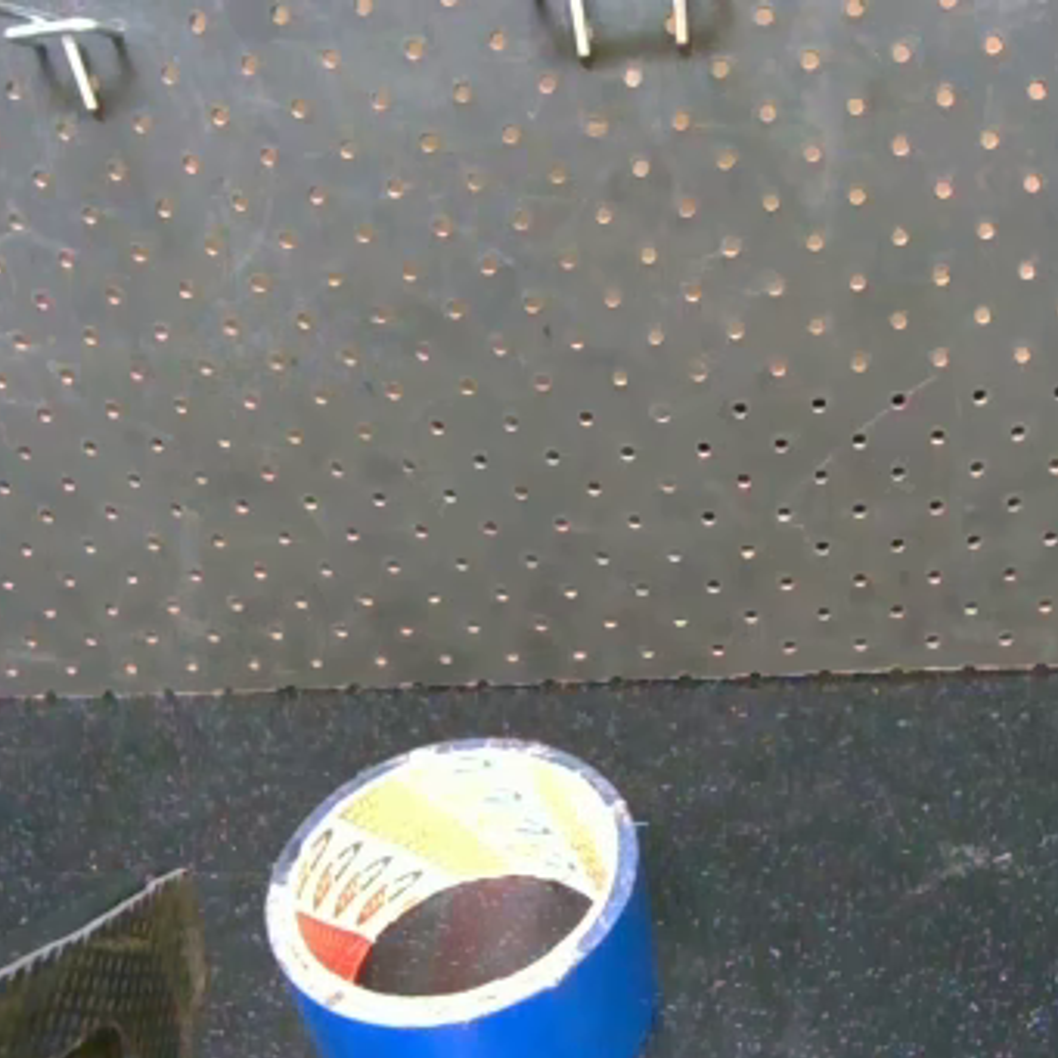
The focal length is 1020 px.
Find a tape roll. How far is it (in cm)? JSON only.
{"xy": [460, 904], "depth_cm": 29.5}
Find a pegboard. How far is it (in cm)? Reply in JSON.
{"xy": [885, 336], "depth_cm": 31.8}
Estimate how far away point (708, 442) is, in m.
0.34
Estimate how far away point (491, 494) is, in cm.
35.6
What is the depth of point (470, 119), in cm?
30.5
